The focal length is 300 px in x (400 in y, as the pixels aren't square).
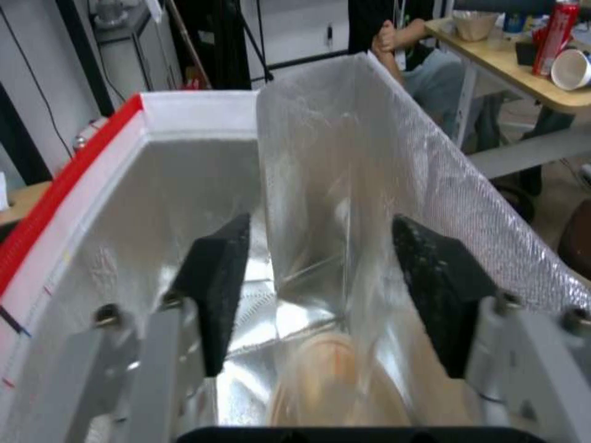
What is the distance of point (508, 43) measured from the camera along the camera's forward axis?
3.740 feet

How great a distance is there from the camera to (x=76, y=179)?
197mm

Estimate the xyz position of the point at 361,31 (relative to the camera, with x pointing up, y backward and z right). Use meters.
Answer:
(0.720, -1.500, 0.335)

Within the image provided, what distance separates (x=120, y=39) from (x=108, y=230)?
1.574 meters

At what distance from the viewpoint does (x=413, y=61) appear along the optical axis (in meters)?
1.670

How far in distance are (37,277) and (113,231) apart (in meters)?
0.063

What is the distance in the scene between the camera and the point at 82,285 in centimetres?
18.9

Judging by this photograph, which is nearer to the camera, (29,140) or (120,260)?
(120,260)

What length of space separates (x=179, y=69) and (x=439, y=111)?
6.532 ft

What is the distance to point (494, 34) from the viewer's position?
119.1cm

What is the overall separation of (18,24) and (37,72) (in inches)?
3.69

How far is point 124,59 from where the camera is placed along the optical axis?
4.847 ft

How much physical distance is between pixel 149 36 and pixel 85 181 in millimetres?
1886

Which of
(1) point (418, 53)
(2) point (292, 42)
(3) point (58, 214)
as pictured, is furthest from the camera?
(2) point (292, 42)

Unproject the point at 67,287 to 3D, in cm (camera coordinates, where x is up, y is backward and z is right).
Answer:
(-3.1, -17.6, -13.7)

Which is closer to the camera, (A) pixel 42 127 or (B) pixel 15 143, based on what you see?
(B) pixel 15 143

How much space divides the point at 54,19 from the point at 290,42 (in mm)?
1855

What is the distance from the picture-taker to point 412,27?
150.5cm

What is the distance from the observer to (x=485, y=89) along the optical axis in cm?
113.2

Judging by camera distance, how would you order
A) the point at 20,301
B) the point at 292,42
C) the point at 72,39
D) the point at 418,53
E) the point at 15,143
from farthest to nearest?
the point at 292,42 → the point at 418,53 → the point at 72,39 → the point at 15,143 → the point at 20,301

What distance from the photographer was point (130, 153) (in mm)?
245

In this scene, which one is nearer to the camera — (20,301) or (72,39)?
(20,301)

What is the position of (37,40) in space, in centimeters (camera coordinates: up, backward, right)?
(40.1, -87.3, -76.8)
